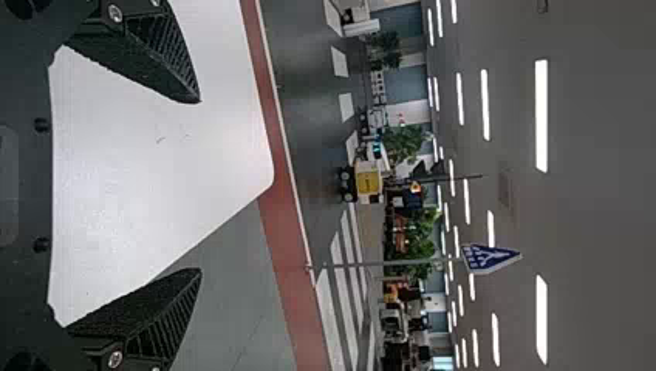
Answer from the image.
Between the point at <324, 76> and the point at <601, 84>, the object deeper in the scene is the point at <324, 76>.
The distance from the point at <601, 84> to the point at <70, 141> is 11.4 feet.
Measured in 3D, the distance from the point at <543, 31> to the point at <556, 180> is 5.2 feet.
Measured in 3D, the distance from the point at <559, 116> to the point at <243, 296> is 11.3 feet.
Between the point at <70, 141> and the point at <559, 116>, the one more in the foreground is the point at <70, 141>.
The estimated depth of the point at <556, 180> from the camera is 12.0 feet.
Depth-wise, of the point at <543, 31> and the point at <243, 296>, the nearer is the point at <243, 296>.
